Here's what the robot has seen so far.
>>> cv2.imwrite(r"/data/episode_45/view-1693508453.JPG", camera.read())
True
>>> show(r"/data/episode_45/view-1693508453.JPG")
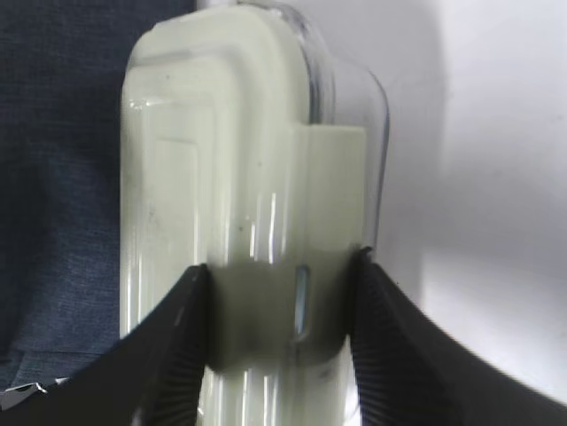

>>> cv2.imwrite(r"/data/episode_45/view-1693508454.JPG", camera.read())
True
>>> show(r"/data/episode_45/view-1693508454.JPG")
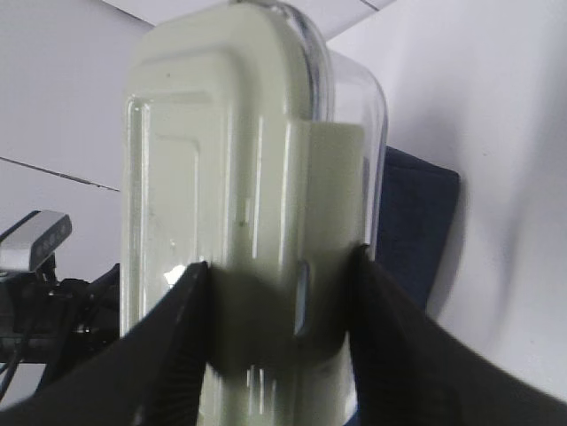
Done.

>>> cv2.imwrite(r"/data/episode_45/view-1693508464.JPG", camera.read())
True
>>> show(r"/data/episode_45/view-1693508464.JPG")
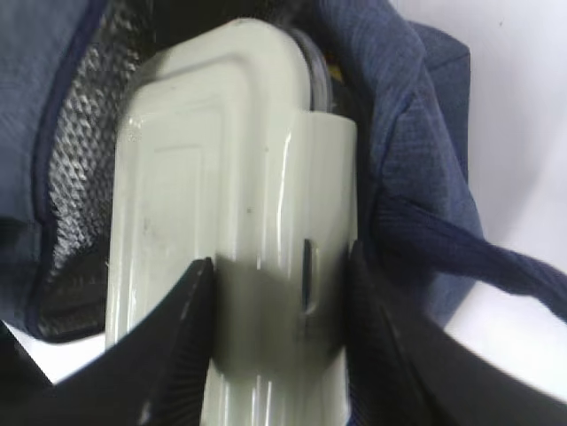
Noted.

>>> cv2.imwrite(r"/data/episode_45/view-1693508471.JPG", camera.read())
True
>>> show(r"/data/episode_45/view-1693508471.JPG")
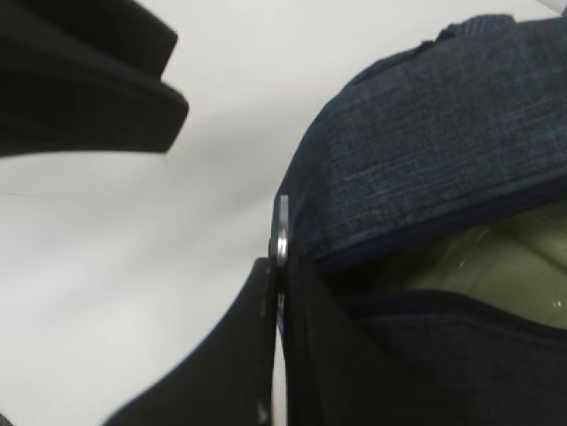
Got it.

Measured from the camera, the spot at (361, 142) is 13.2 cm away.
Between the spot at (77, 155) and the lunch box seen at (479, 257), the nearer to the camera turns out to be the lunch box seen at (479, 257).
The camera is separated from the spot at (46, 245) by 30.7 cm.
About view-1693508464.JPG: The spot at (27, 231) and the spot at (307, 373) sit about 15.5 cm from each other.
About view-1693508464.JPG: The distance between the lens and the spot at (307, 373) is 10.1 cm.
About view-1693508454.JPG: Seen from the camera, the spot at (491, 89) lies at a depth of 35.4 cm.
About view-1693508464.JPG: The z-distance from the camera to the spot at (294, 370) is 9.9 cm.
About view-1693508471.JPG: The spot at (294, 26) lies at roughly 46.5 cm from the camera.
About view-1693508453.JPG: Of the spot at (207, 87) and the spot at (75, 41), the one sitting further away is the spot at (75, 41).
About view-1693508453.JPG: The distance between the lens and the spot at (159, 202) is 13.3 cm.
